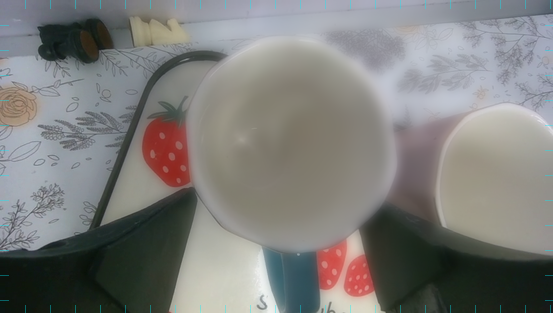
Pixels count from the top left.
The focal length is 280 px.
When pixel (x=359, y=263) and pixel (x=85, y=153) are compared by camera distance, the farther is pixel (x=359, y=263).
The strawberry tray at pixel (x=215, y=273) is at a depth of 202 mm.
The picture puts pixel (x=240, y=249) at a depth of 208 mm.
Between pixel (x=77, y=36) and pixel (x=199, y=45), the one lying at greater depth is pixel (x=199, y=45).
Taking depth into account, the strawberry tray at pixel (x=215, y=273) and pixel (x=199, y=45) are 172 mm apart.
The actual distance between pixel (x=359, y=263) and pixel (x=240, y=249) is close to 97 mm.
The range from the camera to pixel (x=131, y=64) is 201 mm.
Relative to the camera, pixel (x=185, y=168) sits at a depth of 202 mm.
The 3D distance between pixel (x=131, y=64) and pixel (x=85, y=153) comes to 71 mm.
